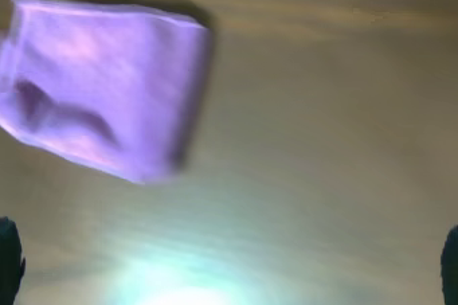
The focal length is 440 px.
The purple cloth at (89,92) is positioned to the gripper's left.
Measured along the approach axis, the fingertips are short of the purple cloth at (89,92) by 223 mm.
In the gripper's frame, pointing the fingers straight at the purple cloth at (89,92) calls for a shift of 104 mm left and 61 mm down.
